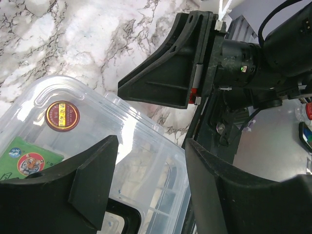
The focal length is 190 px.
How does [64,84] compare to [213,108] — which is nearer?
[64,84]

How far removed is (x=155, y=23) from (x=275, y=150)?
0.50m

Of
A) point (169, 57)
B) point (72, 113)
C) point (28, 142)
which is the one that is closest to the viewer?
point (28, 142)

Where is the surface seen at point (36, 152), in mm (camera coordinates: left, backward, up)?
(81, -127, -23)

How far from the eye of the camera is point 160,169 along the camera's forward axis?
176mm

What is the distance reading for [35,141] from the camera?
12.9cm

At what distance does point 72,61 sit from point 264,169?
0.53 meters

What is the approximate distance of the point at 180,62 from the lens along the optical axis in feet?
0.68

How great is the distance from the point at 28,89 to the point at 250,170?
1.632 ft

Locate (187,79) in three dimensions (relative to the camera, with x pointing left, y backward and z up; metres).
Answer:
(-0.034, -0.210, 0.044)

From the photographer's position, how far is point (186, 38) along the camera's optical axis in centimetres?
18.8

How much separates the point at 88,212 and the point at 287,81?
0.892ft

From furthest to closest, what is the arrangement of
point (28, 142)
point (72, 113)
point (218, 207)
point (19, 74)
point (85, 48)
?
point (85, 48) → point (19, 74) → point (72, 113) → point (28, 142) → point (218, 207)

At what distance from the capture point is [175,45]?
0.20 meters

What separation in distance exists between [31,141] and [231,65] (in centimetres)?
20.4

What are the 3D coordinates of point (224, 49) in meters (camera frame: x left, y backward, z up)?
(-0.074, -0.210, 0.077)

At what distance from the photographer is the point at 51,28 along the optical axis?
26.9 centimetres

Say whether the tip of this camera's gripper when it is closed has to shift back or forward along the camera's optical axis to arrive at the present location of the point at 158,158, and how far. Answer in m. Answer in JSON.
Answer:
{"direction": "forward", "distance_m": 0.027}

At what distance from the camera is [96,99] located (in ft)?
0.50

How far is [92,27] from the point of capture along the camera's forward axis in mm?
306

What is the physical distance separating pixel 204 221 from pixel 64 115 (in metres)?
0.12

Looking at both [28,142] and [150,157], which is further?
[150,157]

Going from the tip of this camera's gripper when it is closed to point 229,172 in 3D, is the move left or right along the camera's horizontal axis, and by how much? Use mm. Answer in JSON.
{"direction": "right", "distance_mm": 37}

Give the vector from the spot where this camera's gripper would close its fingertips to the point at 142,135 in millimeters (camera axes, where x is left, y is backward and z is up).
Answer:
(7, -22, 4)

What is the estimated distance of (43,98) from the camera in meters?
0.13

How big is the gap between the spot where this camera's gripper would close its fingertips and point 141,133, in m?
0.02

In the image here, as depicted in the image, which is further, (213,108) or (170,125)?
(213,108)
